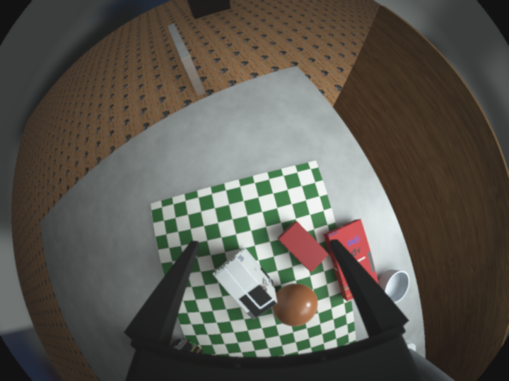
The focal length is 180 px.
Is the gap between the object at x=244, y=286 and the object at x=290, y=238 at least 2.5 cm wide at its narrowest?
yep
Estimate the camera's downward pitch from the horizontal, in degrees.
78 degrees
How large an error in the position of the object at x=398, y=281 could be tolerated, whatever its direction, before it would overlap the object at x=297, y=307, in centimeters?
12.7 cm
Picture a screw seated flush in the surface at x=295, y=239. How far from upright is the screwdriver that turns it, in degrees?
0 degrees
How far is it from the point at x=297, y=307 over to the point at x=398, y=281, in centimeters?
22.1 cm
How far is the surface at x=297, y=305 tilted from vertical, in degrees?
67 degrees
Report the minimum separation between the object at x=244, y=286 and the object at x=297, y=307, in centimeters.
1.0 cm
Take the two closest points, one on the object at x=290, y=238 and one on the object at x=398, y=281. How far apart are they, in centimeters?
12.9 cm
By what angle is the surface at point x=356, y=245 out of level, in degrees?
0 degrees
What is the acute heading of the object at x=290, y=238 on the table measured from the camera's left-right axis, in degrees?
47 degrees
